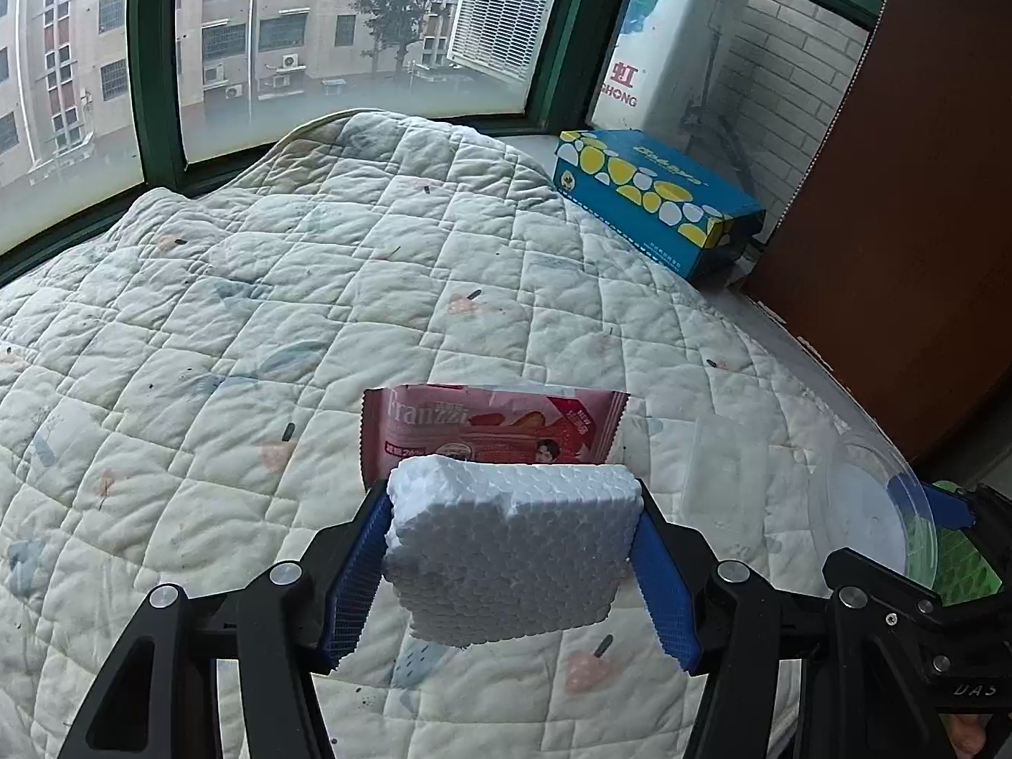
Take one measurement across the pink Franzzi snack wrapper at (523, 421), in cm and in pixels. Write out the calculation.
True span ≈ 13.4 cm
Endpoints: (363, 436), (622, 413)
Apparent span = sqrt((622 - 363)^2 + (436 - 413)^2) = 260 px
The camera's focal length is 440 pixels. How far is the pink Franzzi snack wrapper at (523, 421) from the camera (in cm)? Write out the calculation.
Distance = focal length * true span / apparent span = 440 * 13.4 / 260 = 22.7 cm
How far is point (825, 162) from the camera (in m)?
0.318
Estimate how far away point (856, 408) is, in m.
0.376
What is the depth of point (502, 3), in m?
0.494
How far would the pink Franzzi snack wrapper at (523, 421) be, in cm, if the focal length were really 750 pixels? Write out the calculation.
Distance = focal length * true span / apparent span = 750 * 13.4 / 260 = 38.7 cm
